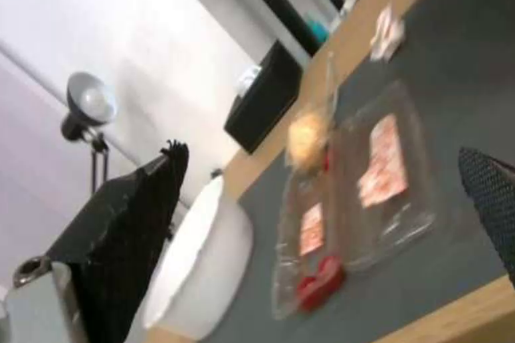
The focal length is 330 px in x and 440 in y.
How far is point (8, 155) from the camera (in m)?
1.066
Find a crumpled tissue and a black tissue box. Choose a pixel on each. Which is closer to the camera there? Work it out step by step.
Crumpled tissue: pixel (385, 34), depth ≈ 49.1 cm
Black tissue box: pixel (264, 97), depth ≈ 83.4 cm
Compare the depths: 49.1 < 83.4
Closer to the camera: crumpled tissue
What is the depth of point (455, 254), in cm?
25.9
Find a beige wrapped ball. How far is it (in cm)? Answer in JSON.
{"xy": [307, 138], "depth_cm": 50.7}
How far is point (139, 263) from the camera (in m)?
0.091
